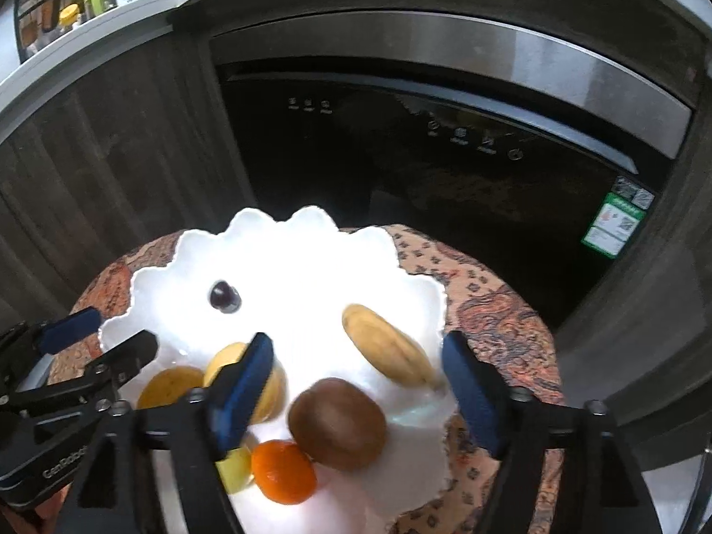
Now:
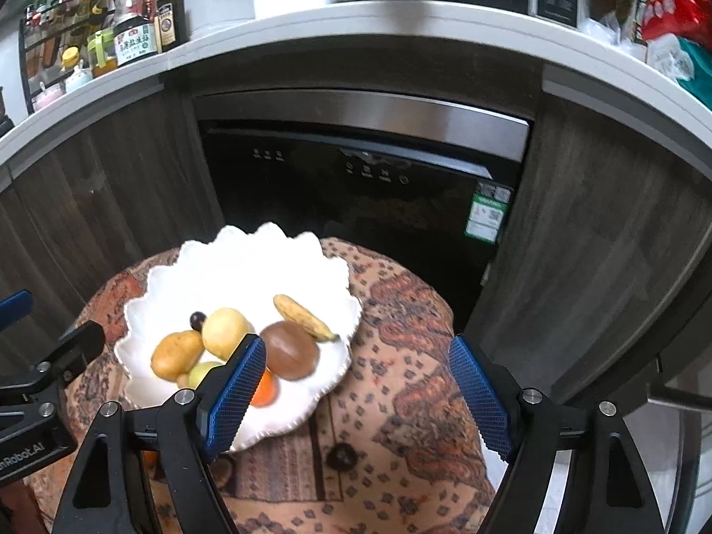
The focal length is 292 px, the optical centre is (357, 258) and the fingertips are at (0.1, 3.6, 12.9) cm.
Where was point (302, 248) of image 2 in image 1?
[362, 248]
